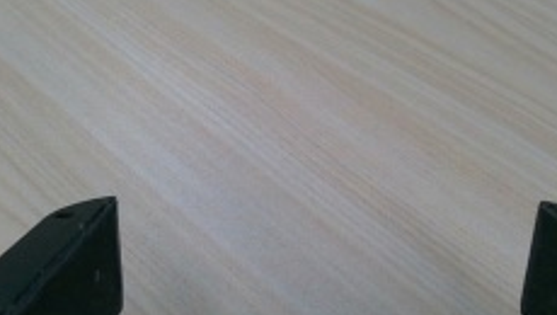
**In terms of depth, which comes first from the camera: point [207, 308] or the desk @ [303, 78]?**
point [207, 308]

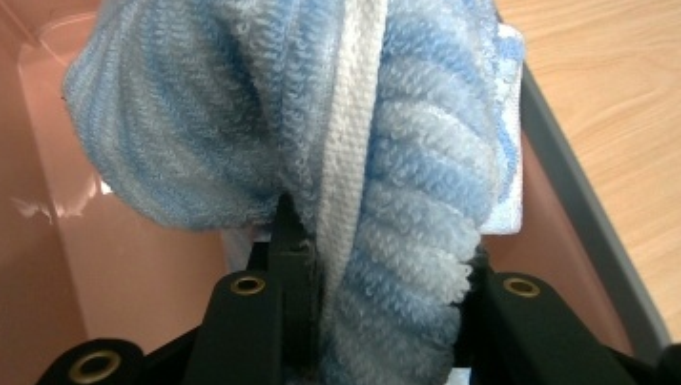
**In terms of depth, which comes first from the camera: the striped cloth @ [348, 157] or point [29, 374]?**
the striped cloth @ [348, 157]

